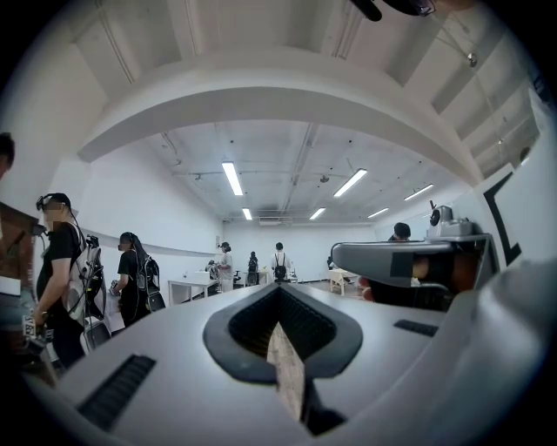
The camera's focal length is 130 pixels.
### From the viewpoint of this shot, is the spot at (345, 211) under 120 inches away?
No

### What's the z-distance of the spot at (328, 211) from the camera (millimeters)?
5705 millimeters

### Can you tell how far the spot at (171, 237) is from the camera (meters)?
2.335 meters

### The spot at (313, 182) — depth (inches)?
145.5 inches

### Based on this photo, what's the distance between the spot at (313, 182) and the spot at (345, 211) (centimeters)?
300.7 centimeters

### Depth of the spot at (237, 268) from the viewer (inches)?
208.2 inches

